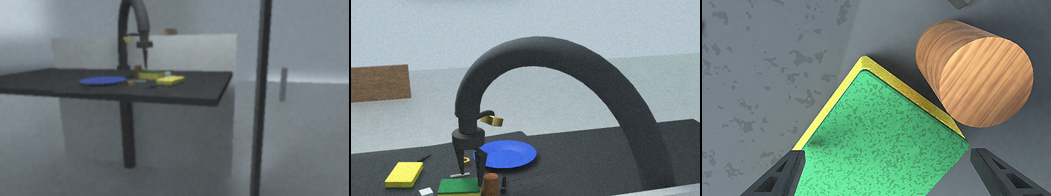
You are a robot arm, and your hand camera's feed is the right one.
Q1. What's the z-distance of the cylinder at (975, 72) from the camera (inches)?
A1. 4.9

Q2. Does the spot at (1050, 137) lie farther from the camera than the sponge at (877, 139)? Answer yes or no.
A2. yes

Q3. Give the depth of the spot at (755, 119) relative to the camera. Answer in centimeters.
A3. 19.1

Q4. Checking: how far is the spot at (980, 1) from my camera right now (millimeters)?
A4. 174

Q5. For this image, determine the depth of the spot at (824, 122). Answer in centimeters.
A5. 15.4

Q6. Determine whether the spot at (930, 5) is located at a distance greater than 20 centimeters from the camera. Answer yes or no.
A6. no

